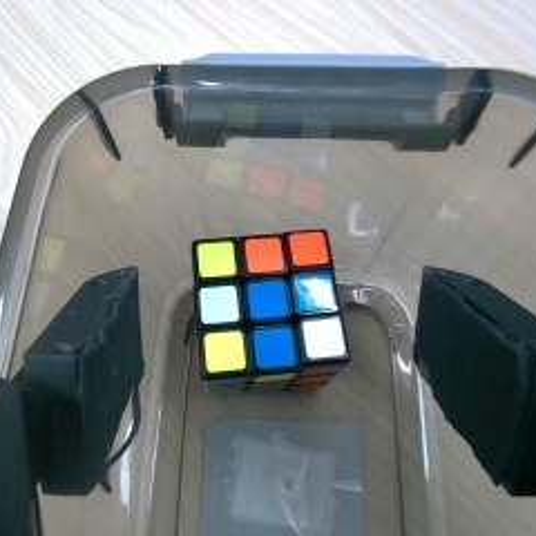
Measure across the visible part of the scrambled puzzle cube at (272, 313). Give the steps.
True size ≈ 5.4 cm
Edges: (196, 321), (339, 307)
Apparent size = sqrt((339 - 196)^2 + (321 - 307)^2) = 144 px
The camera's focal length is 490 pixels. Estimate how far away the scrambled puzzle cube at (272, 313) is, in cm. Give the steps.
Distance = focal length * true size / apparent size = 490 * 5.4 / 144 = 18.4 cm
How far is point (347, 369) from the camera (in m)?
0.234
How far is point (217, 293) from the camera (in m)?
0.184
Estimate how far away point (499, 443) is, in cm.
7.3
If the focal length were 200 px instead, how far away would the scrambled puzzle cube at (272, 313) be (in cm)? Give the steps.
Distance = focal length * true size / apparent size = 200 * 5.4 / 144 = 7.5 cm
